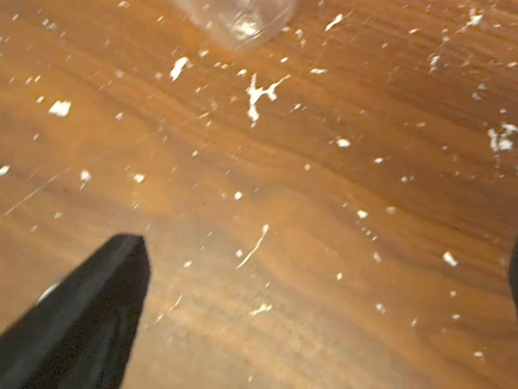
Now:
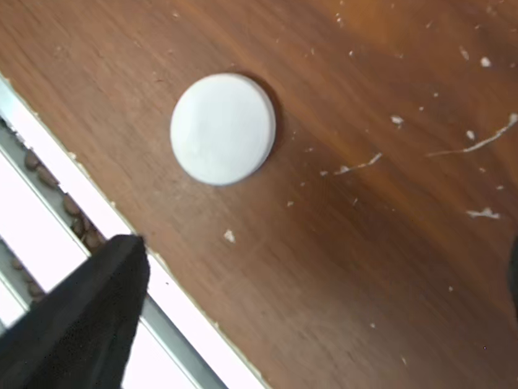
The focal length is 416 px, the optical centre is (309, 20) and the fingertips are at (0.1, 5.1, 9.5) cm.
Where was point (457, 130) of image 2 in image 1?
[229, 254]
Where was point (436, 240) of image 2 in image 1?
[232, 345]
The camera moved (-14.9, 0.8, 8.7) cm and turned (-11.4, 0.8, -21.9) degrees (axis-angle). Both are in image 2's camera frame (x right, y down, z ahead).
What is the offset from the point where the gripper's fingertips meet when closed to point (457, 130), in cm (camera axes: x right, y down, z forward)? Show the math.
Match in image 1: (229, 254)
Lens distortion: small
Without the rotation = (229, 254) rotated by (11.4, -0.8, 21.9) degrees = (169, 114)
Parallax in x = 169 - 457 = -288 px
Pixels from centre = 169 - 309 = -140 px
Depth = (focal length * move right - pixels from centre * move ahead) / parallax = (416 * (-14.9) - (-140) * 8.7) / (-288) = (-6198.4 - (-1218)) / (-288) = -4980.4 / (-288) = 17.3 cm
Right of the camera ≈ 6.1 cm
Down from the camera ≈ 4.2 cm
From the fingertips = (right, down, depth) - fingertips = (6.1, 4.2, 17.3) - (0.1, 5.1, 9.5) = (6.0, -0.9, 7.8) cm
Between the fingers? no
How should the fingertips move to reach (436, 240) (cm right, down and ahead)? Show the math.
Match in image 1: (232, 345)
Lens distortion: small
Without the rotation = (232, 345) rotated by (11.4, -0.8, 21.9) degrees = (146, 186)
Parallax in x = 146 - 436 = -290 px
Pixels from centre = 146 - 309 = -163 px
Depth = (focal length * move right - pixels from centre * move ahead) / parallax = (416 * (-14.9) - (-163) * 8.7) / (-290) = (-6198.4 - (-1418.1)) / (-290) = -4780.3 / (-290) = 16.5 cm
Right of the camera ≈ 5.0 cm
Down from the camera ≈ 8.1 cm
From the fingertips = (right, down, depth) - fingertips = (5.0, 8.1, 16.5) - (0.1, 5.1, 9.5) = (4.9, 3.0, 7.0) cm
Between the fingers? no
